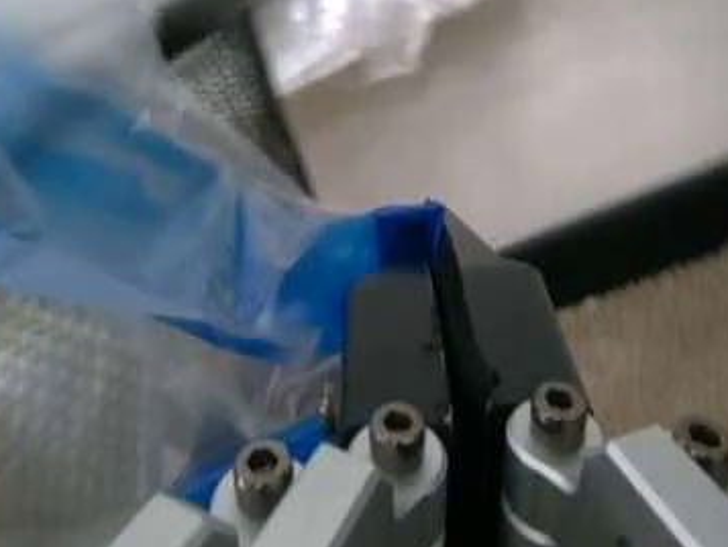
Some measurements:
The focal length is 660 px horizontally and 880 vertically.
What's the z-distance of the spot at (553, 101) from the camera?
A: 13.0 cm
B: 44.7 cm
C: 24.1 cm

B

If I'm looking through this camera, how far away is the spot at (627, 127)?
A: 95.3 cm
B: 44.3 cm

B

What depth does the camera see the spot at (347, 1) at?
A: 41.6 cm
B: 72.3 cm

A

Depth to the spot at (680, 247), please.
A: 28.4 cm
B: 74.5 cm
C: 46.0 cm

C

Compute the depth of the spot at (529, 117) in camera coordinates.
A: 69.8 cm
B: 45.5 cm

B

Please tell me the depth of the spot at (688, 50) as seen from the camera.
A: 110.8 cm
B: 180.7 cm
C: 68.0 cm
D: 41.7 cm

D

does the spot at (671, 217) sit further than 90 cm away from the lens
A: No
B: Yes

A

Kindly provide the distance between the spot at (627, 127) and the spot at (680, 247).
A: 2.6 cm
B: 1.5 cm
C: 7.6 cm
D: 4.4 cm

C

